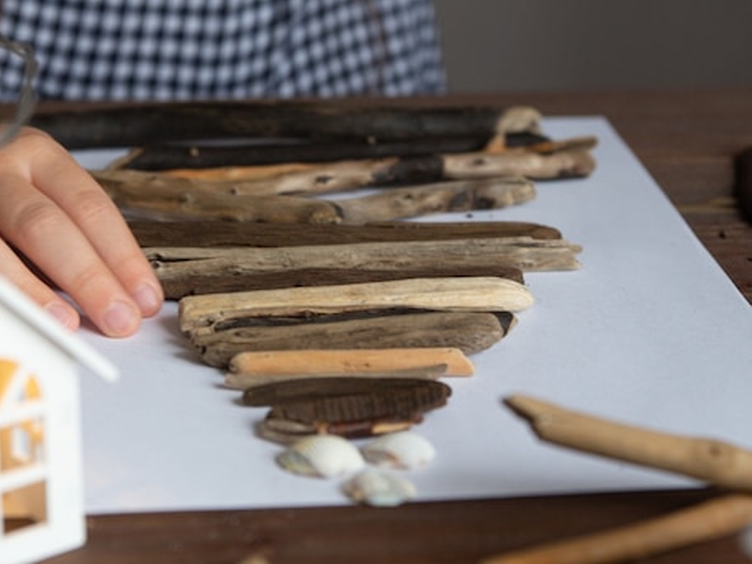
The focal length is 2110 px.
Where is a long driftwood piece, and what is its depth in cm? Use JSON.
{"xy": [277, 125], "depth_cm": 86.2}
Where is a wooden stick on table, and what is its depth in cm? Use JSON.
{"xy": [353, 300], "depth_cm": 66.6}
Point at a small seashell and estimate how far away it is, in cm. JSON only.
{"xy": [321, 456], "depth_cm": 58.3}
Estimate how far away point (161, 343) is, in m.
0.67
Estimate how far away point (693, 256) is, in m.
0.74
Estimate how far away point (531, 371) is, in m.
0.65
